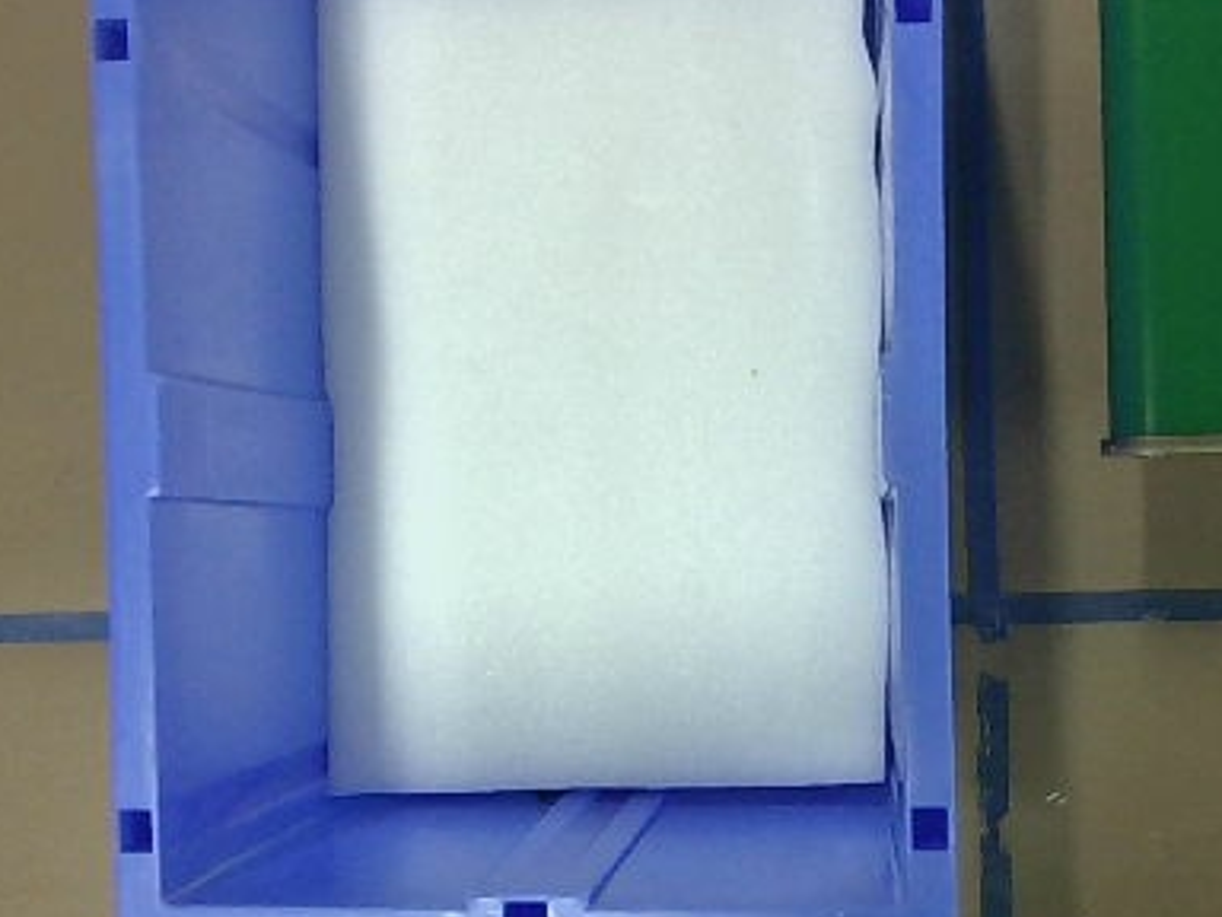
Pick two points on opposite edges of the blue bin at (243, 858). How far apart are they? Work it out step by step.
Physical span ≈ 19.8 cm
Edges: (105, 378), (942, 362)
Apparent span = √((942 - 105)² + (378 - 362)²) = 837 px
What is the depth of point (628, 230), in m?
0.444
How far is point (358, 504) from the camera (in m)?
0.449
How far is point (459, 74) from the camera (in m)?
0.446
